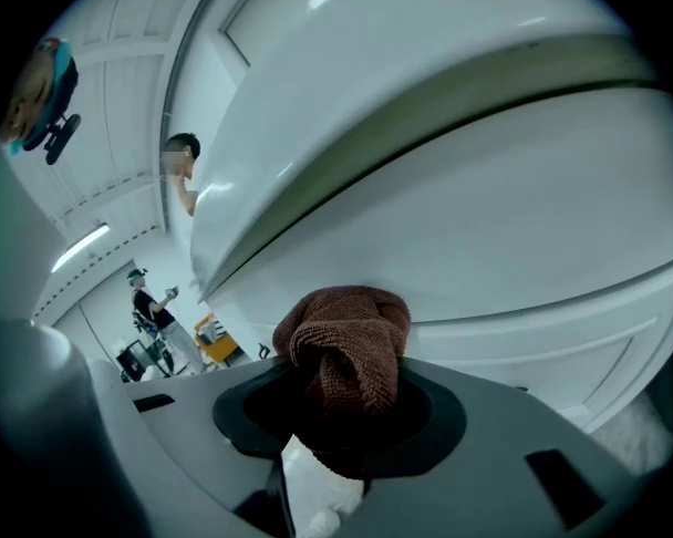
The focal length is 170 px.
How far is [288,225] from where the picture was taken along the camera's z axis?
107 millimetres

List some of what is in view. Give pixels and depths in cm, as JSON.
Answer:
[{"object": "bunched brown cloth", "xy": [349, 350], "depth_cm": 6.9}]

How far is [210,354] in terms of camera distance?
4.364 ft

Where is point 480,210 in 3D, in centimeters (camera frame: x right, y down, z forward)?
(5.8, -2.4, 5.3)

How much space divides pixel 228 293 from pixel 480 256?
1.141 ft

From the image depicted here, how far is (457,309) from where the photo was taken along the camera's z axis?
79 millimetres

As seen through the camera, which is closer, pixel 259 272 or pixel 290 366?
pixel 290 366

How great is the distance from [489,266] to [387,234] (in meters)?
0.051

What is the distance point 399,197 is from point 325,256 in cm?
5.8

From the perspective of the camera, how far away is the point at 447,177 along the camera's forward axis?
0.178 ft

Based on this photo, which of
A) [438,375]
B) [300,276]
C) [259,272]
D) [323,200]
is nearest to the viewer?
[438,375]

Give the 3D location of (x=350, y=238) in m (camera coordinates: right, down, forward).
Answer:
(0.008, -0.017, 0.092)

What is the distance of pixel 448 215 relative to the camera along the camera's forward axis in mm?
61

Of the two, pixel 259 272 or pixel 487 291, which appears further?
pixel 259 272

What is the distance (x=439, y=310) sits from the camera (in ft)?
0.280

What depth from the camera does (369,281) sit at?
10.1 centimetres

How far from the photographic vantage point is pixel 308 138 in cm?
3.9

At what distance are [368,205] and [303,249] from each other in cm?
5.7
